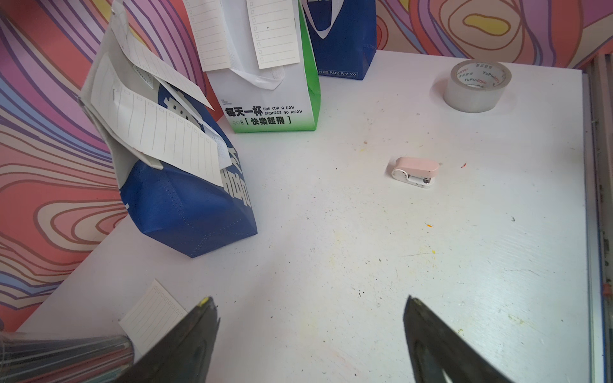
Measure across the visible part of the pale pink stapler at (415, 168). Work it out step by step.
Physical size ≈ 4.1 cm
Opposite edges: (411, 183), (418, 158)
Size in the image = sqrt((418 - 411)^2 + (183 - 158)^2) = 26 px
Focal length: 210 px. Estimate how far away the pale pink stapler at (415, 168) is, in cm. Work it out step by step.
Depth = focal length * physical size / size in the image = 210 * 4.1 / 26 = 33.1 cm
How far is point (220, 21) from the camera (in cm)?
35.1
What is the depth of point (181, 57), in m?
0.47
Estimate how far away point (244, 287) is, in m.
0.33
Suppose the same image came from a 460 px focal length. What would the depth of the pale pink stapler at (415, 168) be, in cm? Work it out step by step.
Depth = focal length * physical size / size in the image = 460 * 4.1 / 26 = 72.5 cm
